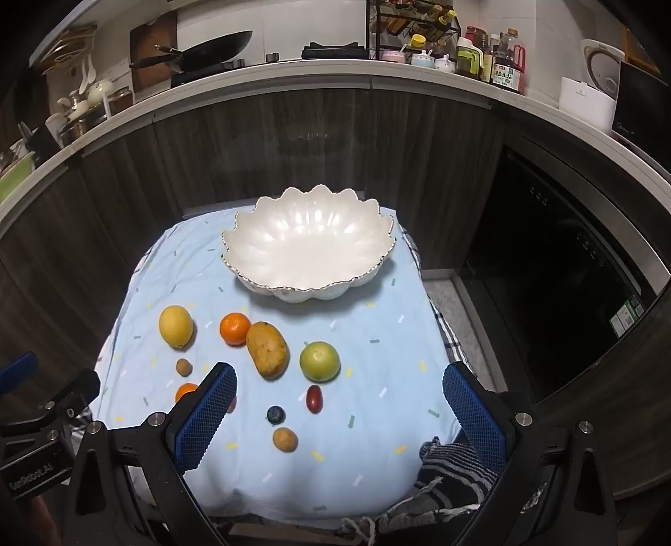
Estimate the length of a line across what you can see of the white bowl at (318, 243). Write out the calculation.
Actual size: about 26.9 cm
Edges: (224, 252), (390, 235)
Size in the image = sqrt((390 - 224)^2 + (252 - 235)^2) = 167 px
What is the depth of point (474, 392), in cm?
7.9
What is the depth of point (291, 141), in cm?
58.5
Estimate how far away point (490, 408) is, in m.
0.069
